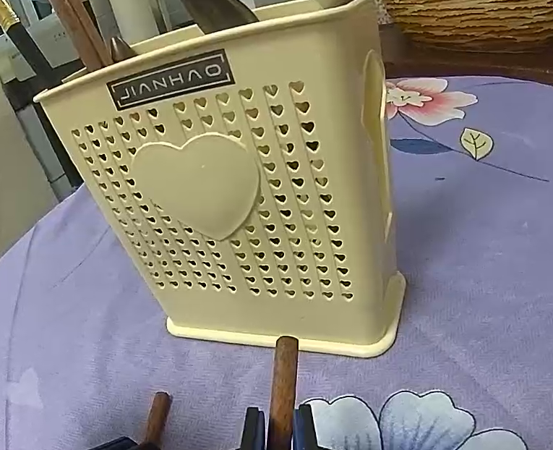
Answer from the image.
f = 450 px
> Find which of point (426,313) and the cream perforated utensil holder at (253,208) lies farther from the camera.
I think point (426,313).
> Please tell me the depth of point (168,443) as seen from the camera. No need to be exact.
I'd estimate 19cm.
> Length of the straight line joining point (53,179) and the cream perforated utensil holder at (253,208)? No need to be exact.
My estimate is 101cm.
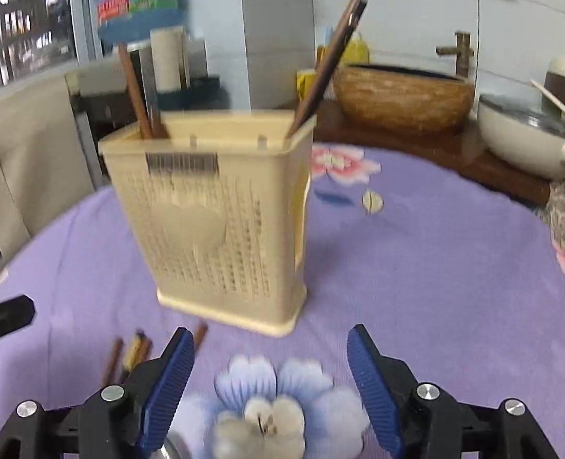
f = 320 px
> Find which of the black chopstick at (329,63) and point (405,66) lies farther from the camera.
I think point (405,66).
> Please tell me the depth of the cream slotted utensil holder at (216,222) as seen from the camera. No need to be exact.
I'd estimate 19cm.
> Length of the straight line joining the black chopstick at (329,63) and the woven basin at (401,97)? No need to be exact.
My estimate is 51cm.
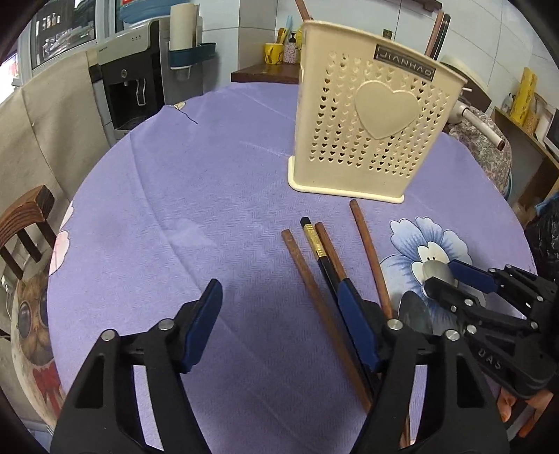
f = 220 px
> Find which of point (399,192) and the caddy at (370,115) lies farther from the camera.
I think point (399,192).
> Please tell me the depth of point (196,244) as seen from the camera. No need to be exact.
I'd estimate 16cm.
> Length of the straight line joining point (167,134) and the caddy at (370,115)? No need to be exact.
My estimate is 27cm.
